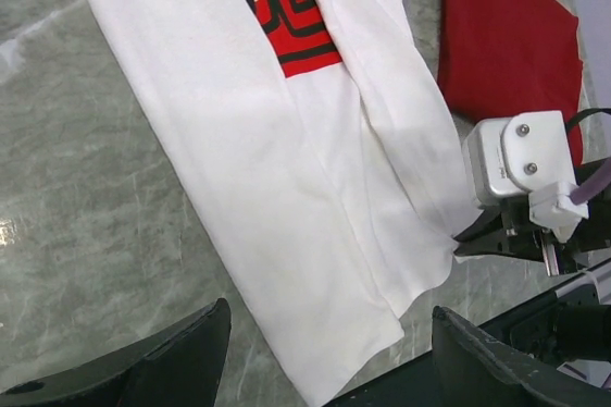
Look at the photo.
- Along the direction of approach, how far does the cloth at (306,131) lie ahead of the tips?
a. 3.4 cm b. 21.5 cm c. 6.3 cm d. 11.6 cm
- b. 21.5 cm
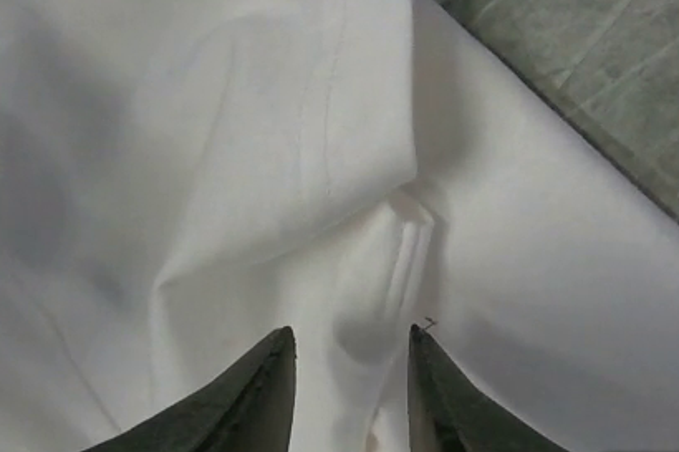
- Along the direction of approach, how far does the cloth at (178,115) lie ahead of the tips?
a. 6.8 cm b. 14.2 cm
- a. 6.8 cm
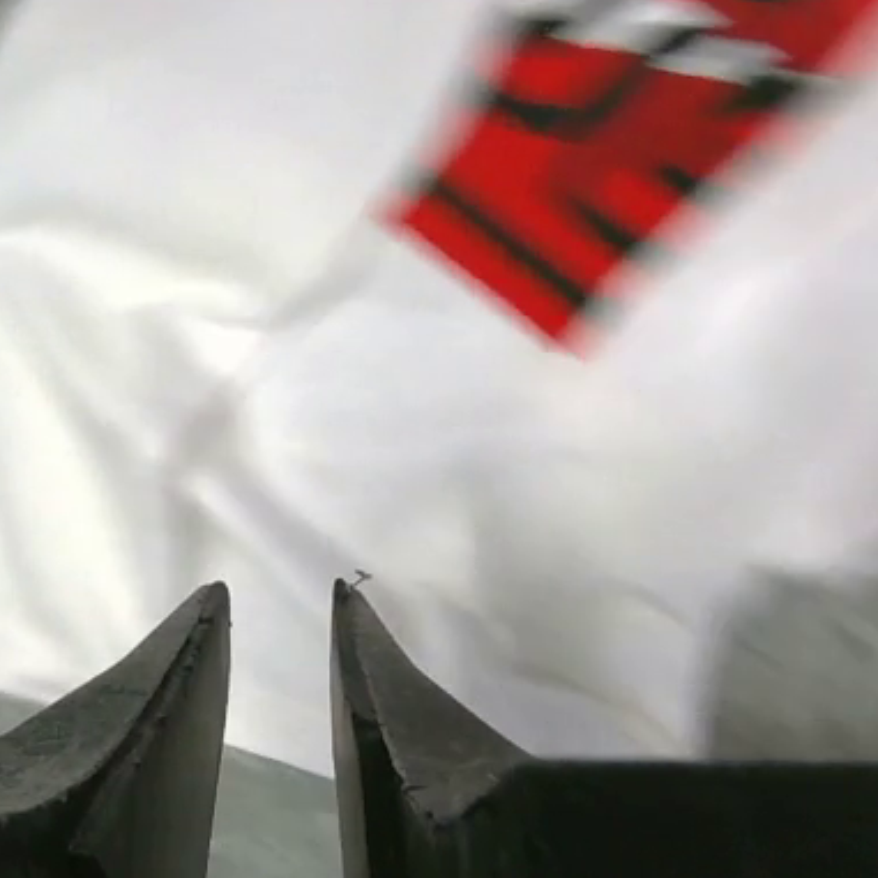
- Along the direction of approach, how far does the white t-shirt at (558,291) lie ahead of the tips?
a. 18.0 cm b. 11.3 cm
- b. 11.3 cm
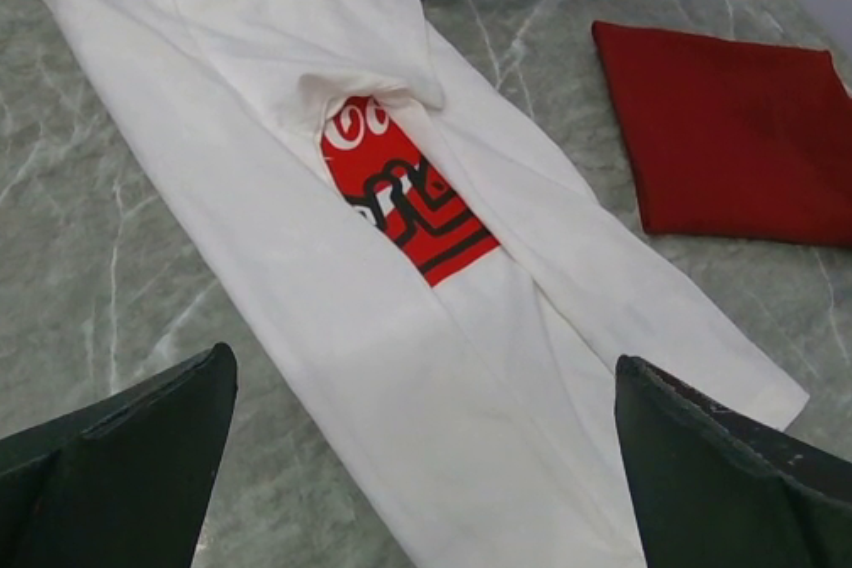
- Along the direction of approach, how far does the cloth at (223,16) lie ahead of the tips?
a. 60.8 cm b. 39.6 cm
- b. 39.6 cm
